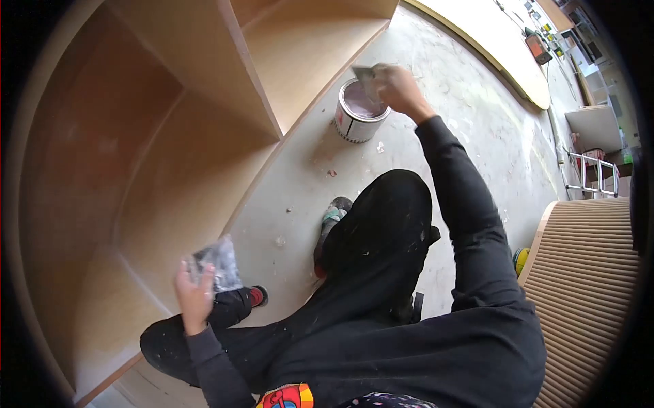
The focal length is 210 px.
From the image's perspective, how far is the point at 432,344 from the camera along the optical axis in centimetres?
17.7

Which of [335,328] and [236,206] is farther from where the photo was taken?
[236,206]

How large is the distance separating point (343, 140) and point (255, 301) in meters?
0.659

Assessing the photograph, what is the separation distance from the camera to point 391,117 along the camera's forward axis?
742 mm

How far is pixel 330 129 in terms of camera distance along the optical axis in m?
0.747

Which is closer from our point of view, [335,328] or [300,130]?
[335,328]

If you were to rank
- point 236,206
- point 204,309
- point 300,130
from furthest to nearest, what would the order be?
point 300,130 → point 236,206 → point 204,309

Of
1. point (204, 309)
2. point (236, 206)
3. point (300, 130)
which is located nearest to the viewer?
point (204, 309)

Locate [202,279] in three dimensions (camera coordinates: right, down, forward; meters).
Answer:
(-0.213, 0.134, 0.301)

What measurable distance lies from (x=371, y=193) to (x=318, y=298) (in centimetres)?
23.9

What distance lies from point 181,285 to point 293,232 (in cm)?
47.3

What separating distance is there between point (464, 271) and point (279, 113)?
5.375 ft

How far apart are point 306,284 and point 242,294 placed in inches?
9.19

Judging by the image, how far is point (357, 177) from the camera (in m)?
0.745

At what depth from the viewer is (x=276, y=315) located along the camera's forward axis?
700 mm

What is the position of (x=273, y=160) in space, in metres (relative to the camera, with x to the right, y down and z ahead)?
(-0.188, -0.151, 0.728)

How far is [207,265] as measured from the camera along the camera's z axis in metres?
0.319

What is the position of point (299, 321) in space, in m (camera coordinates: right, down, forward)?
(-0.054, 0.240, 0.373)

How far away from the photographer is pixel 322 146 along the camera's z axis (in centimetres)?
74.4

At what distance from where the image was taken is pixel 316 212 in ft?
2.411

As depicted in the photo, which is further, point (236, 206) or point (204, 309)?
point (236, 206)

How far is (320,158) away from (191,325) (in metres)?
0.646

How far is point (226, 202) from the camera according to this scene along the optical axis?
654 millimetres
